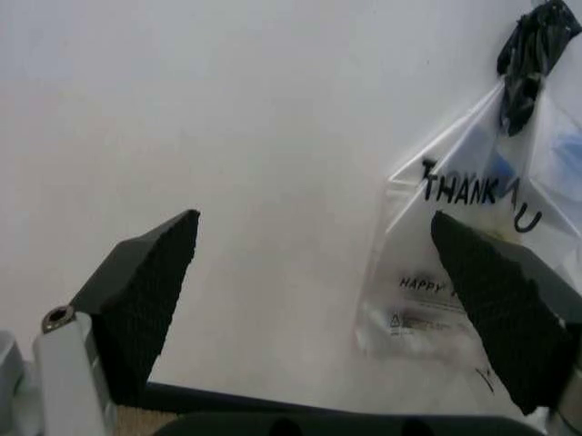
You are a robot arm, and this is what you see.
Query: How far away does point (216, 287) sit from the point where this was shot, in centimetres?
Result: It's 49.9 centimetres away.
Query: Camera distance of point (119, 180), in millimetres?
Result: Looks like 438 millimetres.
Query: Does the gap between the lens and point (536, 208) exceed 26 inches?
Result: No
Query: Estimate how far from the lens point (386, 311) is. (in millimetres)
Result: Close to 513 millimetres.
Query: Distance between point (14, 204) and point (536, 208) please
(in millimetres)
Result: Just about 740 millimetres.
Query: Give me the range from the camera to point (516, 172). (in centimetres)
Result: Around 42.4 centimetres.
